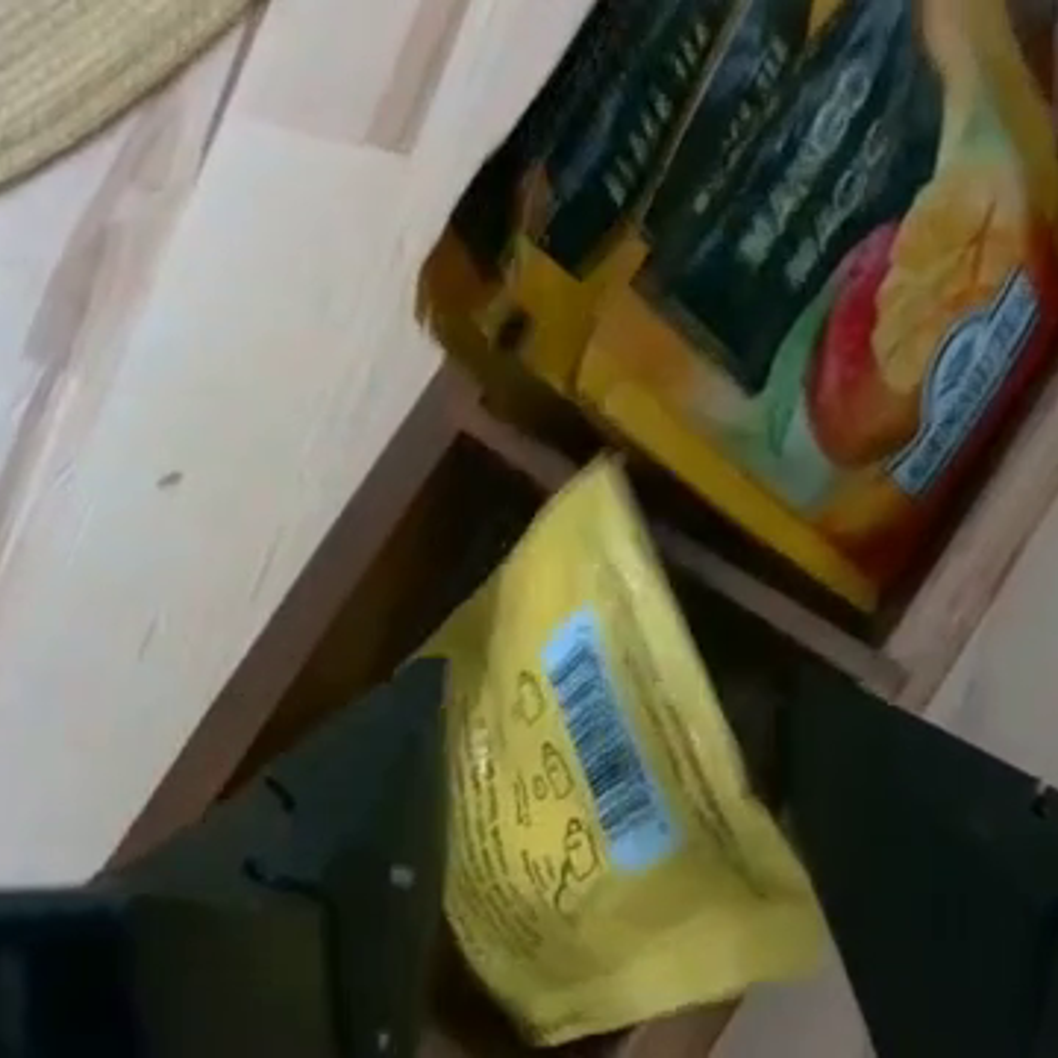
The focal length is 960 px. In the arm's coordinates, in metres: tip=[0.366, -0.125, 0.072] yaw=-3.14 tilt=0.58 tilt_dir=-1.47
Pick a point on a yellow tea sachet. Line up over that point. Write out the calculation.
Yellow tea sachet: at (592, 768)
Going straight down, the gripper lands at: (631, 703)
Gap right in the picture: about -0.004 m
Gap up in the picture: about -0.007 m
Picture right, in the arm's axes = (cos(yaw), sin(yaw)) = (cos(-3.14), sin(-3.14)) = (-1.000, -0.002)
Picture up, in the arm's axes = (-sin(yaw), cos(yaw)) = (0.002, -1.000)
Move = gap right * picture right + gap up * picture up = -0.004 * (-1.000, -0.002) + (-0.007) * (0.002, -1.000) = (0.004, 0.007) m
Goal = tip + move = (0.366, -0.125) + (0.004, 0.007) = (0.370, -0.118) m
Length of the move = sqrt(0.004^2 + 0.007^2) = 0.008 m
Lined up before moving (within 0.02 m)? 0.008 < 0.02, so yes
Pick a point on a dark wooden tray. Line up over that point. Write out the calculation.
Dark wooden tray: at (1009, 504)
Going straight down, the gripper lands at: (631, 703)
Gap right in the picture: about 0.048 m
Gap up in the picture: about 0.025 m
Picture right, in the arm's axes = (cos(yaw), sin(yaw)) = (cos(-3.14), sin(-3.14)) = (-1.000, -0.002)
Picture up, in the arm's axes = (-sin(yaw), cos(yaw)) = (0.002, -1.000)
Move = gap right * picture right + gap up * picture up = 0.048 * (-1.000, -0.002) + 0.025 * (0.002, -1.000) = (-0.048, -0.025) m
Goal = tip + move = (0.366, -0.125) + (-0.048, -0.025) = (0.318, -0.150) m
Length of the move = sqrt((-0.048)^2 + (-0.025)^2) = 0.054 m
Lined up before moving (within 0.02 m)? 0.054 >= 0.02, so no
